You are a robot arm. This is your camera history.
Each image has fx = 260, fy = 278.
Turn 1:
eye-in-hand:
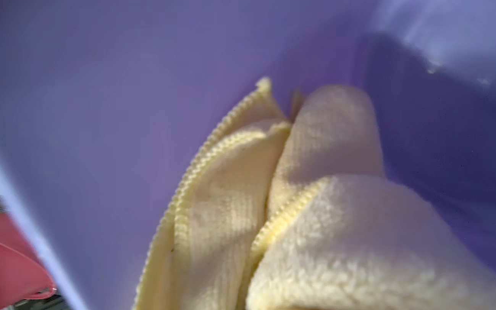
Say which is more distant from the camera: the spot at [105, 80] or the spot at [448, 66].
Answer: the spot at [448, 66]
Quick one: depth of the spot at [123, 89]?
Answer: 6.9 cm
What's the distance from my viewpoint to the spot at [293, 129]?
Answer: 8.9 cm
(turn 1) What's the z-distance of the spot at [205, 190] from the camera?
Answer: 7.7 cm
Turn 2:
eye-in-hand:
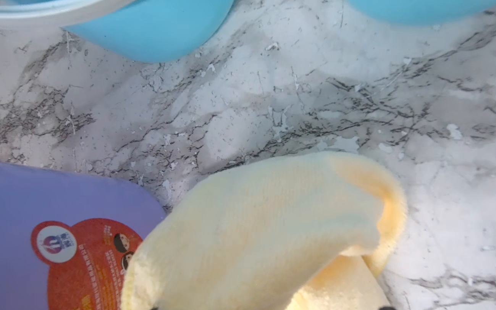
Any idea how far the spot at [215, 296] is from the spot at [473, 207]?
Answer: 18.8 cm
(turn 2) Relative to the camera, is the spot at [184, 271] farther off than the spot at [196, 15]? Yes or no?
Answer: no
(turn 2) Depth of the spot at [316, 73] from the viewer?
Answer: 21.5 cm
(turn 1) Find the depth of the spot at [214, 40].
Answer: 8.3 cm
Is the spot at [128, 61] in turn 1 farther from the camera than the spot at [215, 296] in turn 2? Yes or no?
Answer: no
